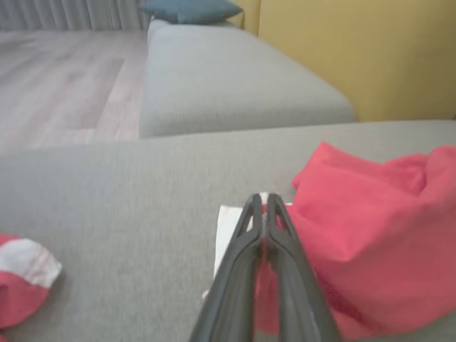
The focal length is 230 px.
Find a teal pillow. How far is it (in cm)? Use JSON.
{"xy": [203, 12], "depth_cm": 131.9}
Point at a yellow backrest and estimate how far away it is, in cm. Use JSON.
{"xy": [399, 51], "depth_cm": 55.1}
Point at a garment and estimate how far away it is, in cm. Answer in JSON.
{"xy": [8, 267], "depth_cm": 13.6}
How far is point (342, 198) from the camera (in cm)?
16.0
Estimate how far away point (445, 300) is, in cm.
14.8
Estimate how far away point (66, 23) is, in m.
2.588
